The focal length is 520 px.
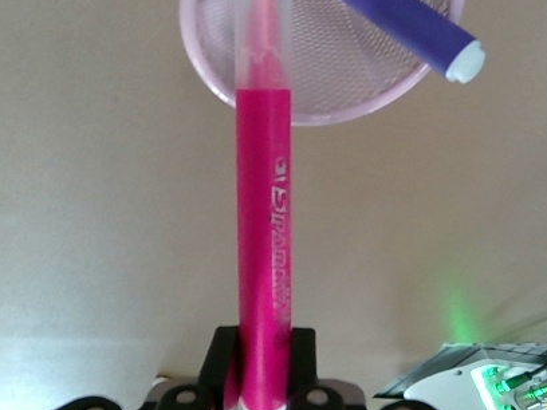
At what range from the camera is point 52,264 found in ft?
1.352

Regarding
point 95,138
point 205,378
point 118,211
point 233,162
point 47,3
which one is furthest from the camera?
point 118,211

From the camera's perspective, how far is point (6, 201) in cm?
34.8

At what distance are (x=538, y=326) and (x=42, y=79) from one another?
65.6cm

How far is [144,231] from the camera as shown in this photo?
393 millimetres

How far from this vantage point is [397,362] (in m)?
0.701

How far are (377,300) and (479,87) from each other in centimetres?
28.4

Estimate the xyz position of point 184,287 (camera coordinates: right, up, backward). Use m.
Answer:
(-0.077, -0.072, -0.465)

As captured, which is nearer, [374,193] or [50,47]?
[50,47]

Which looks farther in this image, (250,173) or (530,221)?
(530,221)

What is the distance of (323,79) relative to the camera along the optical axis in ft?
0.601

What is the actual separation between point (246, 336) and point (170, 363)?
479mm

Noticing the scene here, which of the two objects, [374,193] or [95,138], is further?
[374,193]

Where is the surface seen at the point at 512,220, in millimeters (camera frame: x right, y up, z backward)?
(213, -14, -450)

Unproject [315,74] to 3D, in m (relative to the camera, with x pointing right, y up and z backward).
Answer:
(0.015, 0.047, -0.183)

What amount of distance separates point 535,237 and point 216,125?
0.339 meters

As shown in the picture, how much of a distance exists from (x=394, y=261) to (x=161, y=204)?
0.747 ft

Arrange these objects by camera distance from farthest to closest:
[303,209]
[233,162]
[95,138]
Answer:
[303,209] → [233,162] → [95,138]

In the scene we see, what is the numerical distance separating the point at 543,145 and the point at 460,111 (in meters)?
0.088

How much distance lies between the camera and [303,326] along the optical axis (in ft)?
1.848

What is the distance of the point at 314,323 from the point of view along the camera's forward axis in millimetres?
564

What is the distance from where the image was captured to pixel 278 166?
0.453 feet

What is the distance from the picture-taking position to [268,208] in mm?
139
